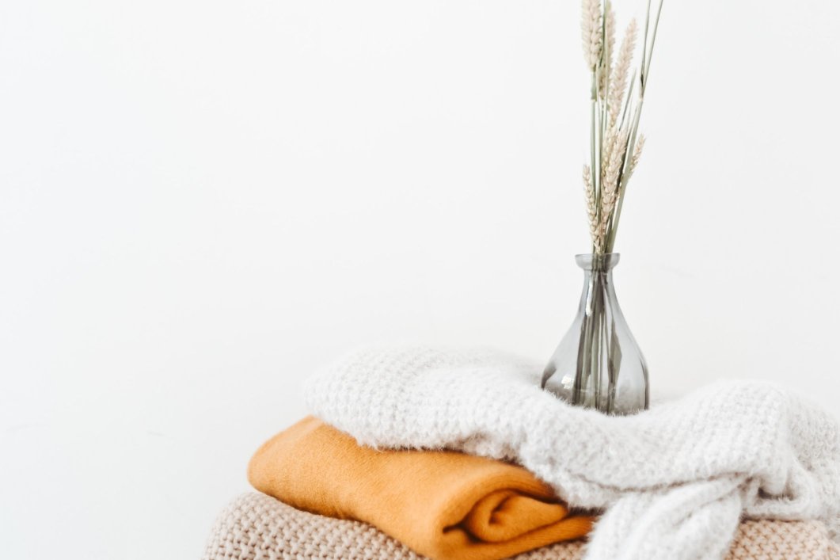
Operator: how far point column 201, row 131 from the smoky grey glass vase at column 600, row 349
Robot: 51.2 centimetres
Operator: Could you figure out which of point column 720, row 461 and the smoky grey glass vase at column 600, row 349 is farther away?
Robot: the smoky grey glass vase at column 600, row 349
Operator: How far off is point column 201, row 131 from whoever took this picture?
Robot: 116.0 centimetres
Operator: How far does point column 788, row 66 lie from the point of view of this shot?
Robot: 110.8 centimetres
